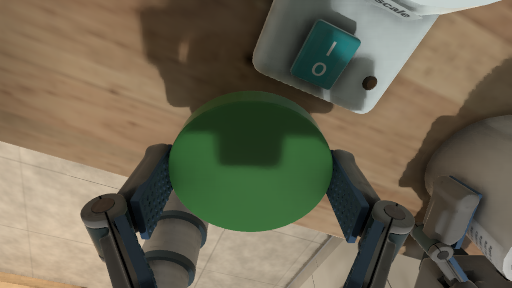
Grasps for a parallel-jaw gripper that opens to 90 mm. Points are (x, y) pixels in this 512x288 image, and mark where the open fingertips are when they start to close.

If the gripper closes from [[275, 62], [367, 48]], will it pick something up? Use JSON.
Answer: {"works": true}

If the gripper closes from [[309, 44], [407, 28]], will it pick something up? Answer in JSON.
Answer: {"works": false, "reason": "finger_hits_object"}

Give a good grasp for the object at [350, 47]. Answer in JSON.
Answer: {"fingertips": [[279, 36], [360, 72]]}

